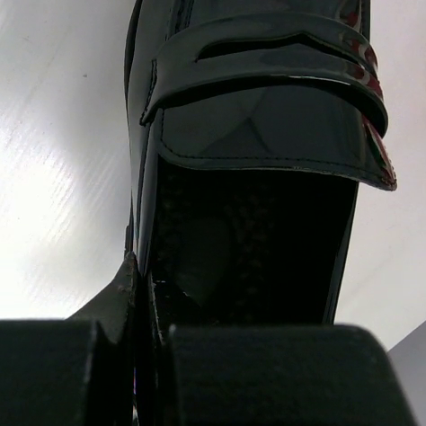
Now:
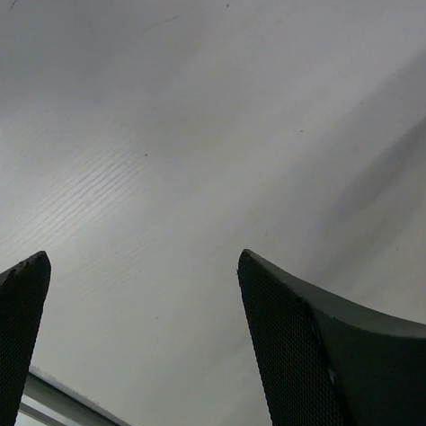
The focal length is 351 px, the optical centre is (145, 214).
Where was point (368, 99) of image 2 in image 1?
out of view
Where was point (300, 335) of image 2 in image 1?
on the gripper
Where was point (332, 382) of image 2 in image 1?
on the gripper
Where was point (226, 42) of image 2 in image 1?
out of view
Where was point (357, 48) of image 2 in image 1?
out of view
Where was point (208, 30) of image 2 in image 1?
out of view
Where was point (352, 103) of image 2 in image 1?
out of view
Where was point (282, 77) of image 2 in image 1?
out of view
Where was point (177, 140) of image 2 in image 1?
out of view
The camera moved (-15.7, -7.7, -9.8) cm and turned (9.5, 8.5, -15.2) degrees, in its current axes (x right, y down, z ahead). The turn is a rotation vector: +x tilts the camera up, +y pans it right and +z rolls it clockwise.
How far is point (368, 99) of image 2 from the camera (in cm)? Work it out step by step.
Same point in image 1: out of view, so can't triangulate
Depth ≈ 27.8 cm
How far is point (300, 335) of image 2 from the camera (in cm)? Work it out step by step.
Same point in image 1: it moves with the camera, so can't triangulate
Depth ≈ 8.9 cm
